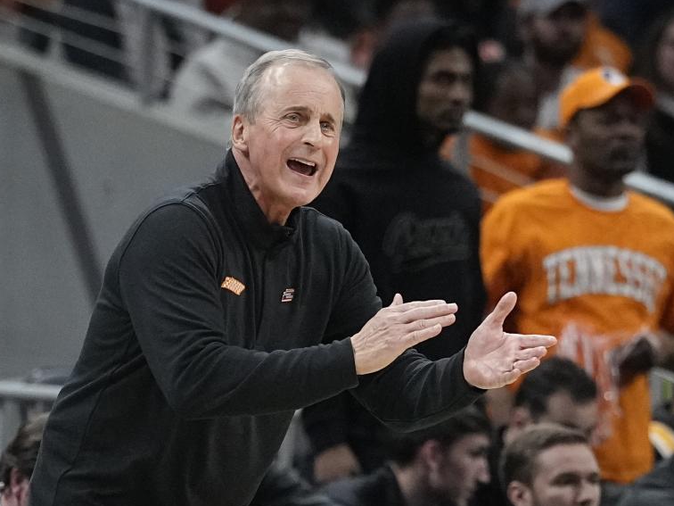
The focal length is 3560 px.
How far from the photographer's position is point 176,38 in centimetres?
1804

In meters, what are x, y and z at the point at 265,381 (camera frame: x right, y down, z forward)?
(-0.12, 0.22, 6.04)

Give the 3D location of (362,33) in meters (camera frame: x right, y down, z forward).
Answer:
(0.14, -1.18, 19.09)

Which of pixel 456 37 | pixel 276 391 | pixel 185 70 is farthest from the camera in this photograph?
pixel 185 70

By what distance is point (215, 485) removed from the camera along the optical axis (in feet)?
21.6

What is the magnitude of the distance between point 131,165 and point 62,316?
0.86 m

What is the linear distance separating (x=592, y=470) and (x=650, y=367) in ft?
4.67

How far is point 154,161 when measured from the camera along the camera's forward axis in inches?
668

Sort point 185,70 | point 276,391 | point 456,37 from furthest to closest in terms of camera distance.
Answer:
1. point 185,70
2. point 456,37
3. point 276,391

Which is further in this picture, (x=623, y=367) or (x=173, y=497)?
(x=623, y=367)

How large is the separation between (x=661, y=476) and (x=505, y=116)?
219 inches

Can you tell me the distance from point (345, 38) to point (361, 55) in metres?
1.53

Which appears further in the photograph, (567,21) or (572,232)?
(567,21)

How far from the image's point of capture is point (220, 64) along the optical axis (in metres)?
16.2

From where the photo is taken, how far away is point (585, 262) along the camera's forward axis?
40.6 ft

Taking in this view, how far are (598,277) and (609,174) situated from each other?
0.49 metres

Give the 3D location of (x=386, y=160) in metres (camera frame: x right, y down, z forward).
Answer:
(0.16, -0.30, 11.63)

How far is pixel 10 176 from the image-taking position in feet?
57.9

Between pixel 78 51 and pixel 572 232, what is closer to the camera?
pixel 572 232

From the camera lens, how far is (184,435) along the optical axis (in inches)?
256

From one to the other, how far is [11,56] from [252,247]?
11.2 meters

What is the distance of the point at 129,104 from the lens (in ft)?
55.9

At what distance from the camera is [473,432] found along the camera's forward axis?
11.7m
